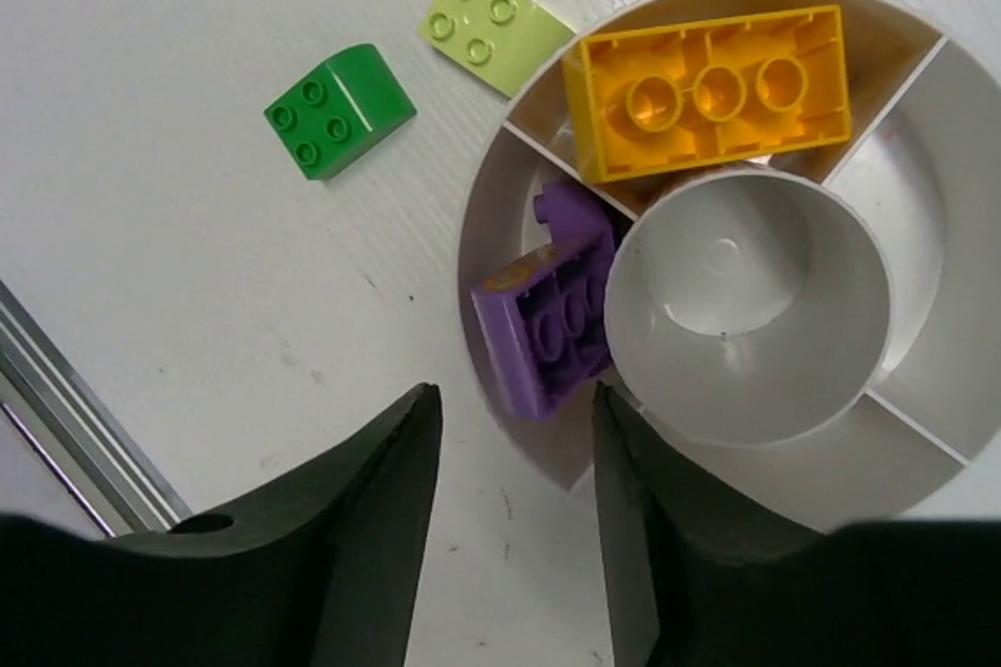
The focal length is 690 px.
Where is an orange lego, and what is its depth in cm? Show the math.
Location: (667, 98)
Edges: (571, 113), (844, 72)
Apparent size = sqrt((844 - 571)^2 + (113 - 72)^2) = 276 px
True size: about 6.5 cm
Distance from the camera = focal length * true size / apparent size = 690 * 6.5 / 276 = 16.2 cm
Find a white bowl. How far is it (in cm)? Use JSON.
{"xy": [938, 168], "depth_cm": 18.5}
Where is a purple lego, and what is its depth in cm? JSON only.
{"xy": [538, 308], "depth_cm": 16.9}
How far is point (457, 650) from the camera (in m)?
0.333
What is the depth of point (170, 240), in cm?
30.7
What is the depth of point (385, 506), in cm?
9.7
